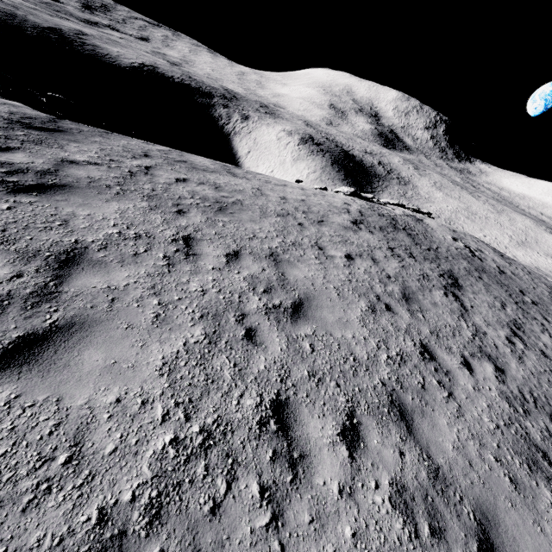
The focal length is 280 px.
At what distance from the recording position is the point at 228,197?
29.6 feet

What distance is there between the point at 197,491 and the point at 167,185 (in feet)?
24.8

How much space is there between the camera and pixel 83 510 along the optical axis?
2.28 meters

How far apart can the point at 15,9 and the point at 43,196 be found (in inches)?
4143

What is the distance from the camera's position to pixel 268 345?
450cm

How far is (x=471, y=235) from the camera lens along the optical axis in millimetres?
23125

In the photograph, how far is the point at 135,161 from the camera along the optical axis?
28.4 feet

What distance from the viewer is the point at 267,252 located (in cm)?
704

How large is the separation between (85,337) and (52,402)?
2.79 feet

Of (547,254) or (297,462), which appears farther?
(547,254)

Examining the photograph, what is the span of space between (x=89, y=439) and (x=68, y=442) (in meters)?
0.16

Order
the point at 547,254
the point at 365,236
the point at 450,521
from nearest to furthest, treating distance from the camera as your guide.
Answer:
the point at 450,521
the point at 365,236
the point at 547,254

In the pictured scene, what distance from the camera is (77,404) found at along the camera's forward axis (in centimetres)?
287

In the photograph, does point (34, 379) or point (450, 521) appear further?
point (450, 521)

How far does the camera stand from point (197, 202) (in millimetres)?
7867

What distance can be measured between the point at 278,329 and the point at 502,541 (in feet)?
12.7

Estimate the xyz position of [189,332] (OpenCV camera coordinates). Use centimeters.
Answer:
(-129, 84, 412)

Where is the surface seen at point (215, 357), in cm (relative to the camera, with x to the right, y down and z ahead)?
(-87, 116, 394)

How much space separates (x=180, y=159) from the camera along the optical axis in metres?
10.8

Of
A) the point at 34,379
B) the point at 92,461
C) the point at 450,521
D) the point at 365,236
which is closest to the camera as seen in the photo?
the point at 92,461

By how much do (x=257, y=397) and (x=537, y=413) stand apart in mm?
6176

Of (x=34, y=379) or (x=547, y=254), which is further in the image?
(x=547, y=254)

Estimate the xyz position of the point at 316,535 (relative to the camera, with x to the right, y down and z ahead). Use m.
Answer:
(0.40, 2.56, 2.73)
